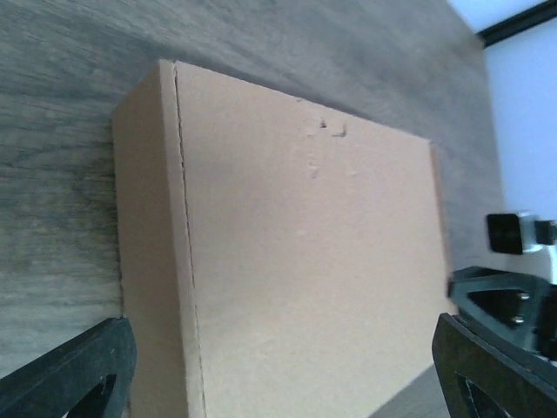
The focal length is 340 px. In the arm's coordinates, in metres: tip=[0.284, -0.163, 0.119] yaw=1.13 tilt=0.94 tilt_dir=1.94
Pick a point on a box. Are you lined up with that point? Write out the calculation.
Box: at (283, 252)
Spot straight below the gripper: (198, 321)
Offset right in the image ≈ 0.045 m
Offset up in the image ≈ 0.029 m
Image right, in the arm's axes = (cos(yaw), sin(yaw)) = (cos(1.13), sin(1.13)) = (0.427, 0.904)
Image up, in the arm's axes = (-sin(yaw), cos(yaw)) = (-0.904, 0.427)
Move = offset right · image right + offset up · image up = 0.045 · (0.427, 0.904) + 0.029 · (-0.904, 0.427) = (-0.007, 0.053) m
Goal = tip + move = (0.284, -0.163) + (-0.007, 0.053) = (0.277, -0.110) m
Length of the move = √((-0.007)² + 0.053²) = 0.053 m
Lined up (within 0.02 m)? 0.053 ≥ 0.02, so no
